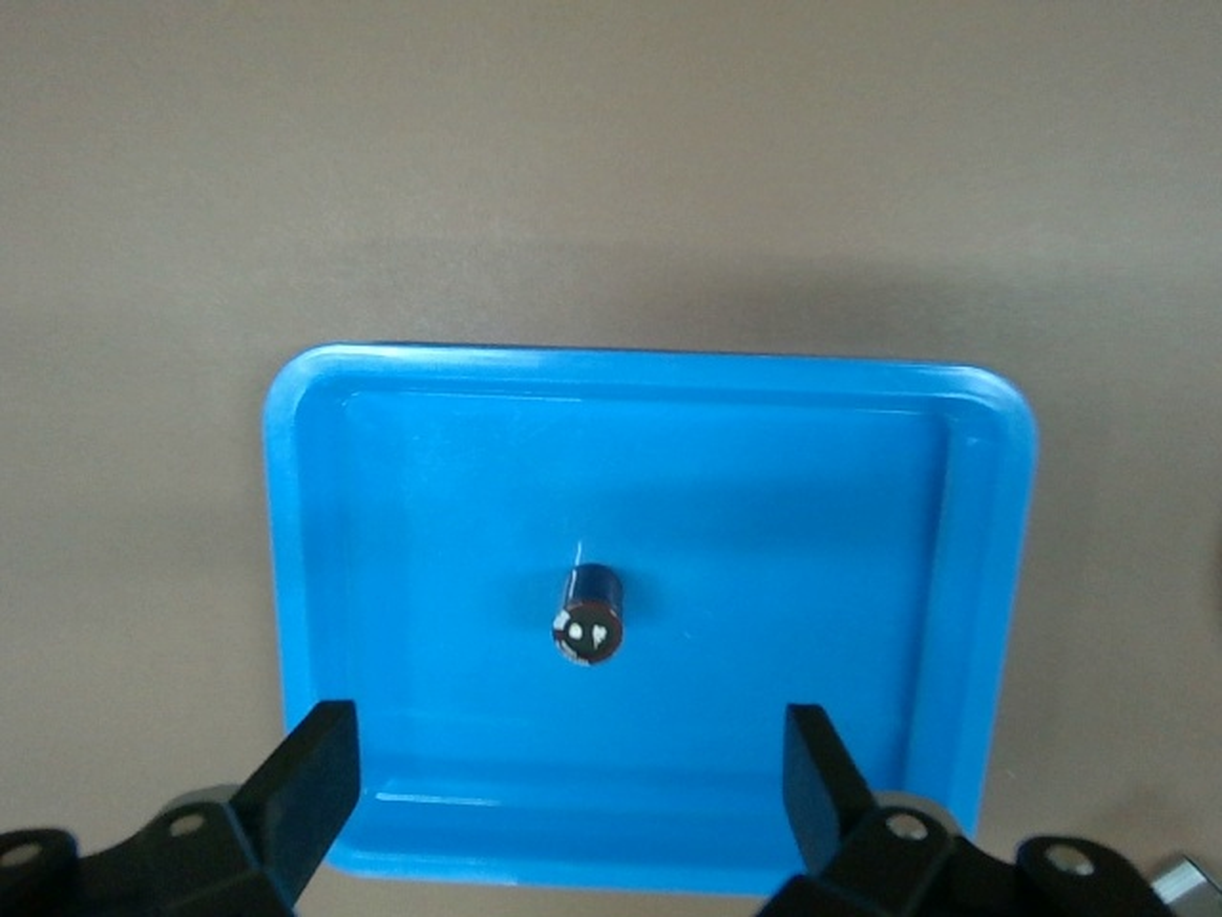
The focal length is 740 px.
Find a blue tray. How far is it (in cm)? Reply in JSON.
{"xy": [804, 520], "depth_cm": 35.5}
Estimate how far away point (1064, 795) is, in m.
0.39
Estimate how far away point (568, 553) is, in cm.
36.0
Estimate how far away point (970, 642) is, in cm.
34.1
